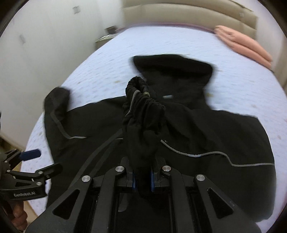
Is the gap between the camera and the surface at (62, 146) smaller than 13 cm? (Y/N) N
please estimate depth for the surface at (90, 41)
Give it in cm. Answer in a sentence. The distance between the lens and the surface at (90, 41) is 133.3 cm.
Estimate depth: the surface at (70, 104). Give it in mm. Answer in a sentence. The camera sees the surface at (70, 104) at a depth of 414 mm.
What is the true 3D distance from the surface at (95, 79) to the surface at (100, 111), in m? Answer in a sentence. The distance of the surface at (95, 79) from the surface at (100, 111) is about 0.259 m.
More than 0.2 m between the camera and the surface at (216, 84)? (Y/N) Y
